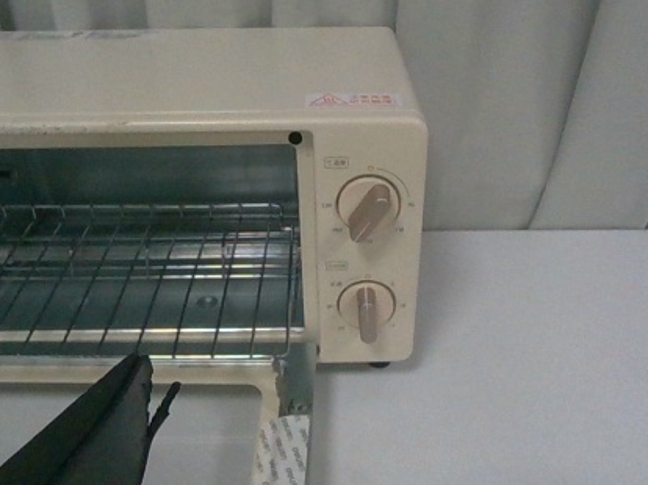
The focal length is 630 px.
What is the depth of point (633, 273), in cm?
55.8
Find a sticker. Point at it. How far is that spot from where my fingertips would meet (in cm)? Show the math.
Where the fingertips would meet: at (377, 357), depth ≈ 10.0 cm
Sticker: at (276, 482), depth ≈ 33.8 cm
Forward = object depth − fingertip depth = 33.8 − 10.0 = 23.8 cm
Right of the fingertips ≈ -3.6 cm
Down from the fingertips ≈ 12.2 cm
Straight-line distance = √(forward² + right² + down²) = √(23.8² + (-3.6)² + 12.2²) = 27.0 cm
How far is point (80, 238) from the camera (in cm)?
50.9
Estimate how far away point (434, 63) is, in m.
0.514
